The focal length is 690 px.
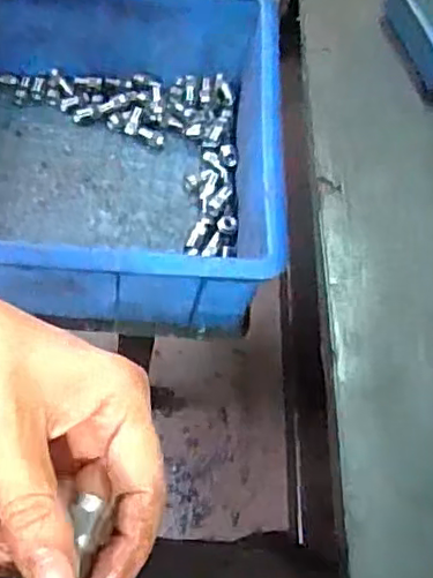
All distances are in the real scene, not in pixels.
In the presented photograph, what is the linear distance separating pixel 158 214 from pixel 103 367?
0.425 meters

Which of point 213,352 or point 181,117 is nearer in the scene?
point 181,117

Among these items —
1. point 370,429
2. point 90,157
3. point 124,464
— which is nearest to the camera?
point 124,464

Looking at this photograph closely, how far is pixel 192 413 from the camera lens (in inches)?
38.12

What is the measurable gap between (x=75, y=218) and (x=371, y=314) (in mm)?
341

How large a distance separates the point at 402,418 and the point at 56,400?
203 millimetres

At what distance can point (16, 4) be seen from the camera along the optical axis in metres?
0.620

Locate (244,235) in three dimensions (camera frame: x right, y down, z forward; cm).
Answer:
(2.3, -4.6, 59.5)

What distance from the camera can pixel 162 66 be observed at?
68.0 cm

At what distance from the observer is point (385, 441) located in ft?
1.207

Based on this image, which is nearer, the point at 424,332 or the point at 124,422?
the point at 124,422

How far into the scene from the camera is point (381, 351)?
389mm

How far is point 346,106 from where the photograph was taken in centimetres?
46.4

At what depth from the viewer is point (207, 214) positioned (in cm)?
65.2

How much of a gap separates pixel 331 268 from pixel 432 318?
0.061 m

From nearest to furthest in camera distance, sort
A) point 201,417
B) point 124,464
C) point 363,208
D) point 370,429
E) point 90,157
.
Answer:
point 124,464 < point 370,429 < point 363,208 < point 90,157 < point 201,417

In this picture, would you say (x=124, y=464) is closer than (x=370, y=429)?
Yes

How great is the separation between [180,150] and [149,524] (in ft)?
1.663

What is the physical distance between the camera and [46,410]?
0.237 m

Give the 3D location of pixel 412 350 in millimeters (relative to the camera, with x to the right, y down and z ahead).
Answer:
(105, 32, 392)

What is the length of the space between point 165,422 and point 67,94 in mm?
472

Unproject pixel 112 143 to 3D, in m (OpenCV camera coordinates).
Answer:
(-0.106, -0.149, 0.688)

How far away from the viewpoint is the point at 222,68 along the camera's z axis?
2.225ft
